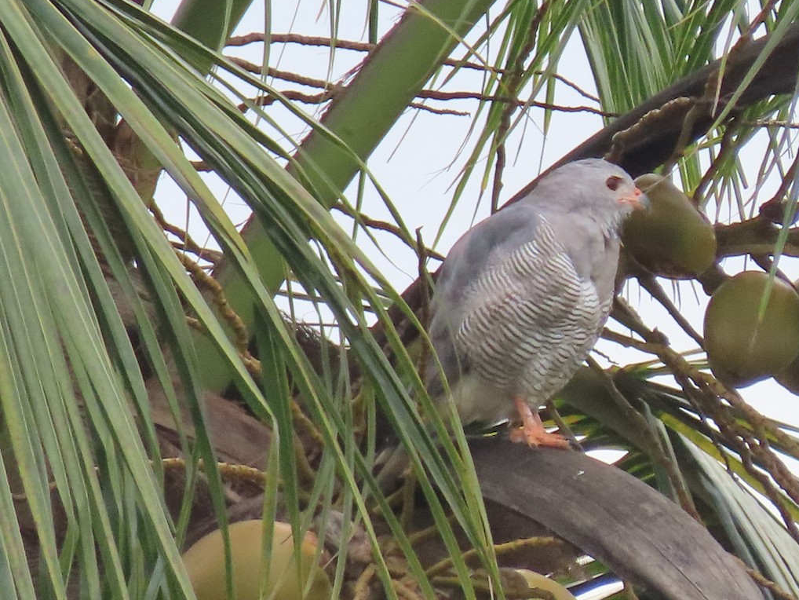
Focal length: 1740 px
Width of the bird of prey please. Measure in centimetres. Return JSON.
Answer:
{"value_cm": 15}
